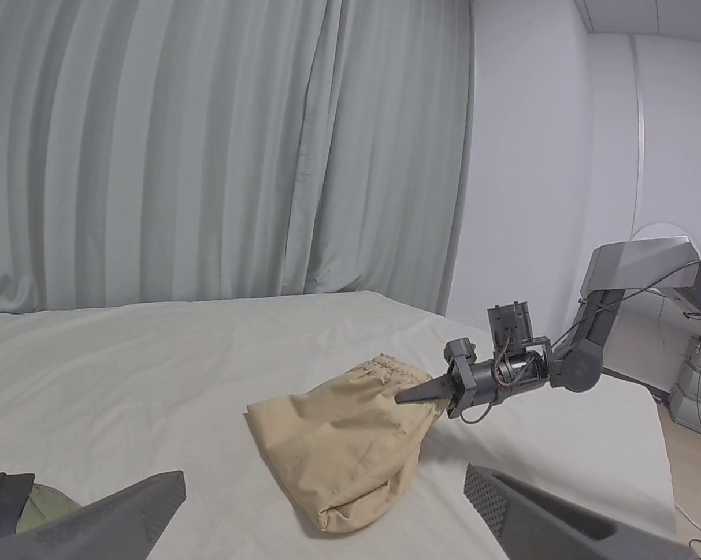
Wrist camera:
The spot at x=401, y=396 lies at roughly 37.8 cm from the camera.
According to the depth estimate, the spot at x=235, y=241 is 120.5 cm from the camera.
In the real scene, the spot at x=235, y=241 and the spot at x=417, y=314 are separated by 85.8 cm, point to point.
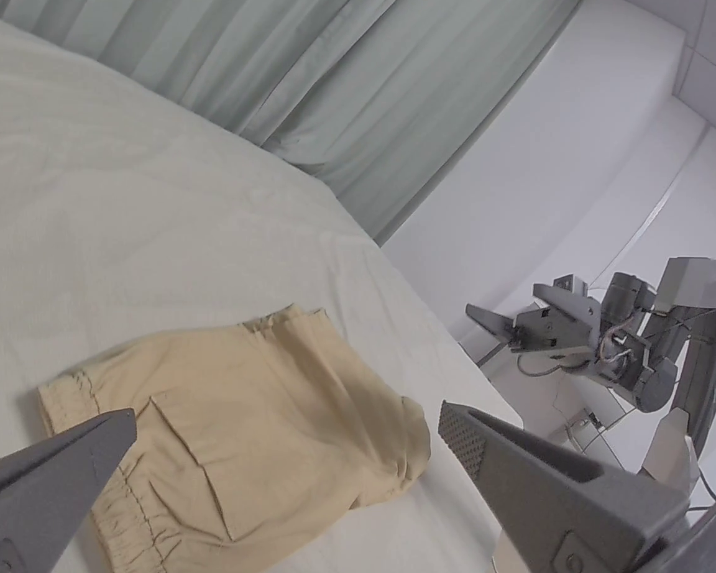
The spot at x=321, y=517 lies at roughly 24.0 cm from the camera.
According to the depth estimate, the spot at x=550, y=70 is 188.6 cm from the camera.
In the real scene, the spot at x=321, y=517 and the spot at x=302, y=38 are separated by 139.8 cm, point to point.
